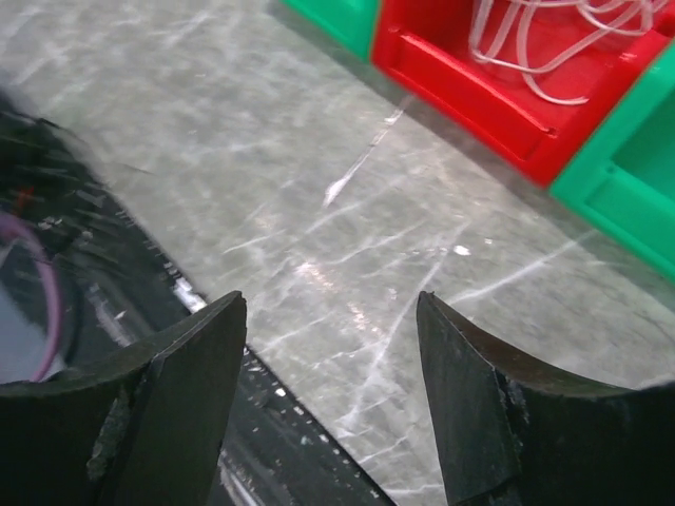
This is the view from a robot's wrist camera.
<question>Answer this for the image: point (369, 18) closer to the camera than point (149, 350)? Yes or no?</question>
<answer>No.</answer>
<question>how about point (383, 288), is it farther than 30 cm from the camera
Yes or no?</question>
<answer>No.</answer>
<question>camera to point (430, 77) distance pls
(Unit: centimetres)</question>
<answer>21.5</answer>
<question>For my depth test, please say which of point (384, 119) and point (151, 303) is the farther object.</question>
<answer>point (151, 303)</answer>
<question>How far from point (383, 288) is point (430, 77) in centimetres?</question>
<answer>11.9</answer>
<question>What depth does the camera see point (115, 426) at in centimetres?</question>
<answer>6.7</answer>
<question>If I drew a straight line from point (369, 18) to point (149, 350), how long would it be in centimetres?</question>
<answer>20.3</answer>
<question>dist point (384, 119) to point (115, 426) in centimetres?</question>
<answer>23.2</answer>
